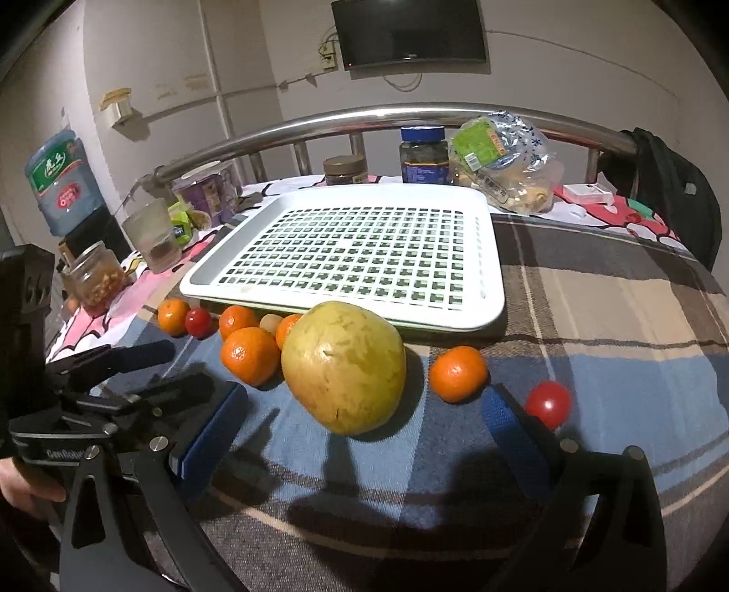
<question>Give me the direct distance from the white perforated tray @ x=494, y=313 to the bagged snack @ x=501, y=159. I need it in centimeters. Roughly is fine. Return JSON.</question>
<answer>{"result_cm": 28}</answer>
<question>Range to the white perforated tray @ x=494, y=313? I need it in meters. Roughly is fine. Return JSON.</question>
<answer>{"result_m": 0.17}</answer>
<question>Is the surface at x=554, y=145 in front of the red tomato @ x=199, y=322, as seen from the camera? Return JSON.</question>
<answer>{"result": false}</answer>
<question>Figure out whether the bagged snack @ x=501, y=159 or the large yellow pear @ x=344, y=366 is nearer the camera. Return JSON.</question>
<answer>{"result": "large yellow pear"}</answer>
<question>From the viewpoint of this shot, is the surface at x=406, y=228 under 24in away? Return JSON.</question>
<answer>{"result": true}</answer>
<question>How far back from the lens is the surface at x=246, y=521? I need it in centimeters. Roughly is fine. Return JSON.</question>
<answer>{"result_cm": 12}</answer>
